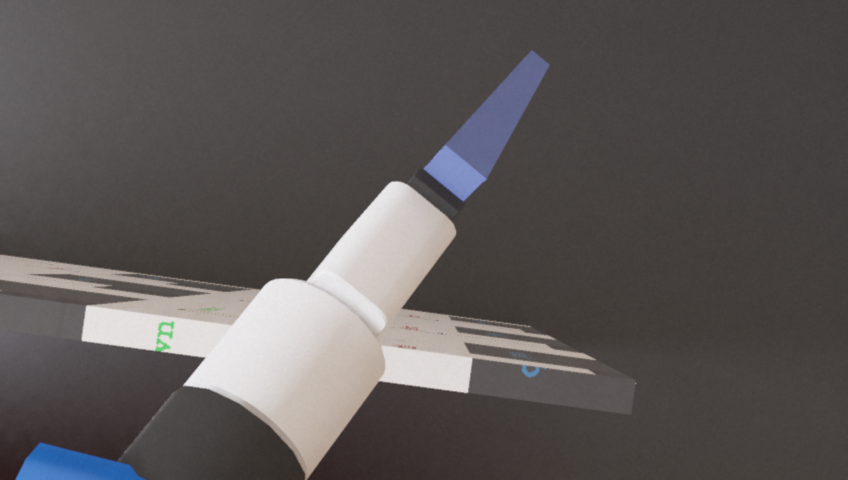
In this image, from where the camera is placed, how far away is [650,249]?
191.1 cm

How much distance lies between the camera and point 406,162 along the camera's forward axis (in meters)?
1.913

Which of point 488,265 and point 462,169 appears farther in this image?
point 488,265

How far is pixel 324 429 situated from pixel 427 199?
0.343 feet

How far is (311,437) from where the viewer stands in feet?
2.116

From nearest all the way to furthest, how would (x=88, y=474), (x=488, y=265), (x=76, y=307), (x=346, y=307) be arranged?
(x=88, y=474), (x=346, y=307), (x=76, y=307), (x=488, y=265)

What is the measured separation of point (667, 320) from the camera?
1.910 meters

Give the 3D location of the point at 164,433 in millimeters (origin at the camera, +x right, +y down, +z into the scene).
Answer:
(-97, 73, 627)

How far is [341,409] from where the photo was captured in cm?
65.7

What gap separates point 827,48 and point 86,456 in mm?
1454

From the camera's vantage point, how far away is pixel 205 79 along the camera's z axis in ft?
6.283

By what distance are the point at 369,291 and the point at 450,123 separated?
1.266 meters

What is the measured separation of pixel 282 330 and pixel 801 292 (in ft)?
4.425

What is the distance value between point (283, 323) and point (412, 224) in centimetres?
6.8

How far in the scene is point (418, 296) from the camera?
1.910 m

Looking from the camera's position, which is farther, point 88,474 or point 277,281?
point 277,281

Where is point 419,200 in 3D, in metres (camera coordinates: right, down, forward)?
(-0.002, -0.016, 0.683)

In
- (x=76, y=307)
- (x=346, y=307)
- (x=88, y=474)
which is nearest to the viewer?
(x=88, y=474)

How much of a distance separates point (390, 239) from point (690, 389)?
1.289 m

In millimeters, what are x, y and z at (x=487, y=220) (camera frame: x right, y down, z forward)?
(73, -22, 1912)

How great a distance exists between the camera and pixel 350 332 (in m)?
0.660

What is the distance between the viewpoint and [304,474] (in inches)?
25.36

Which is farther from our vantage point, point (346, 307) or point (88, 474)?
point (346, 307)
